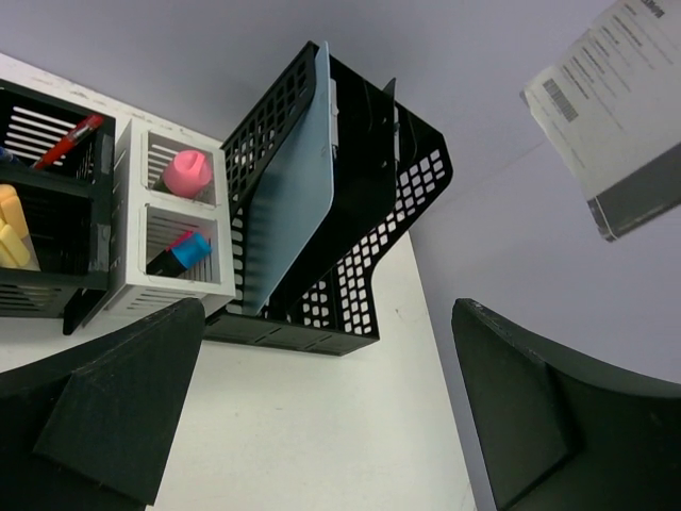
Q1. Estimate how much forward motion is left before the fingertips come level with the light blue board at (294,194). In meters, please. Answer in JSON.
A1. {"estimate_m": 0.23}

Q2. You're trying to reach the white organizer at (150,218). Move left or right? Answer in JSON.
A2. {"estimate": "left"}

Q3. how much left or right till im lined up with the red pen at (93,121)
In meters, please. Answer in JSON. Use signs: + is right.
A3. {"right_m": -0.23}

Q4. The light blue board on the left side of the tool? Answer in JSON.
A4. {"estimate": true}

